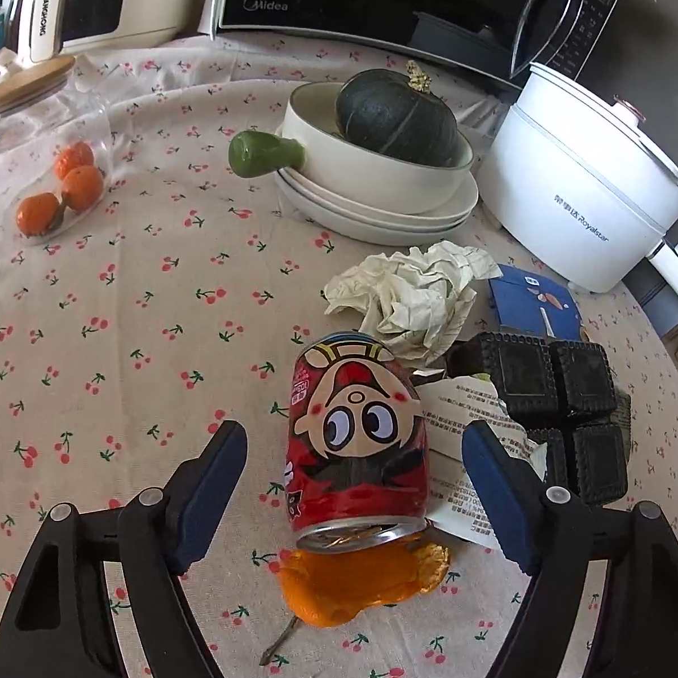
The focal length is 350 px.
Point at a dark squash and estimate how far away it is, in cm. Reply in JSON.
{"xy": [387, 113], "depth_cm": 20.1}
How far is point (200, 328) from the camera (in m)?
0.180
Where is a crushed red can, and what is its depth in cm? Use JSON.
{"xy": [356, 479], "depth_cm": 10.2}
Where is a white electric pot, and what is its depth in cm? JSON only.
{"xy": [569, 176], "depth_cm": 23.8}
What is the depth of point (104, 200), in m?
0.211
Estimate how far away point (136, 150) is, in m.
0.249
